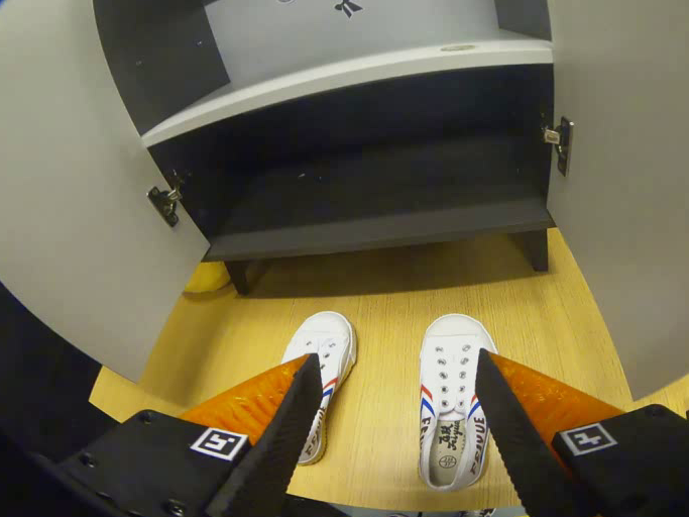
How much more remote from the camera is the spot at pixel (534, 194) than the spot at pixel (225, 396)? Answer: 23.0 centimetres
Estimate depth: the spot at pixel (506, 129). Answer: 46.8 centimetres
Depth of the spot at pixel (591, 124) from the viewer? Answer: 16.1 centimetres
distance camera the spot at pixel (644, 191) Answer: 12.4 centimetres
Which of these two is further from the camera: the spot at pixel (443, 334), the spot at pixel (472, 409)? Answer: The spot at pixel (443, 334)
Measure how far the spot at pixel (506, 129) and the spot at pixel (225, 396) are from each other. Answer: 57.7 centimetres
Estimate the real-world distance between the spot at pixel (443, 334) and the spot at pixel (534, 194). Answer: 22.1 centimetres
